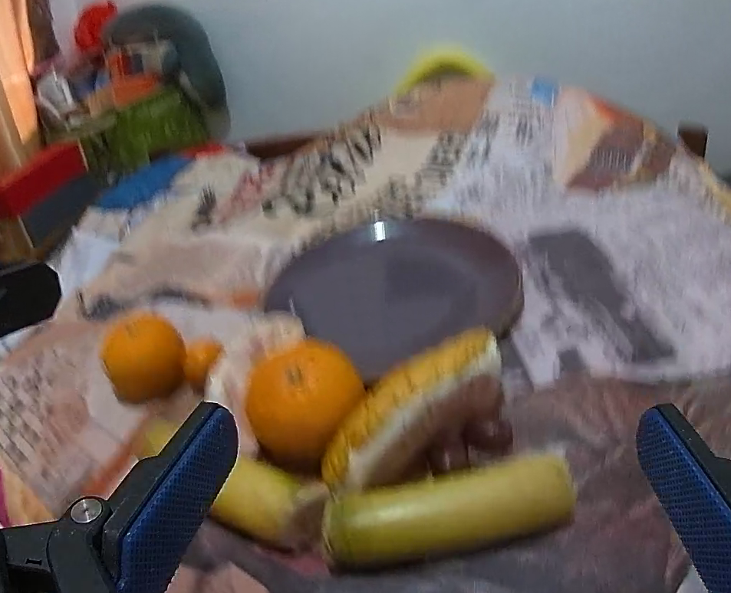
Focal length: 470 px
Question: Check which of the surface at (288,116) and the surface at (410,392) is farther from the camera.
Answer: The surface at (288,116).

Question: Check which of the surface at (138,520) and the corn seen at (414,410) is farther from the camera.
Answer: The corn seen at (414,410).

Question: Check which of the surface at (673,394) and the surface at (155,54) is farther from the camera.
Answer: The surface at (155,54).

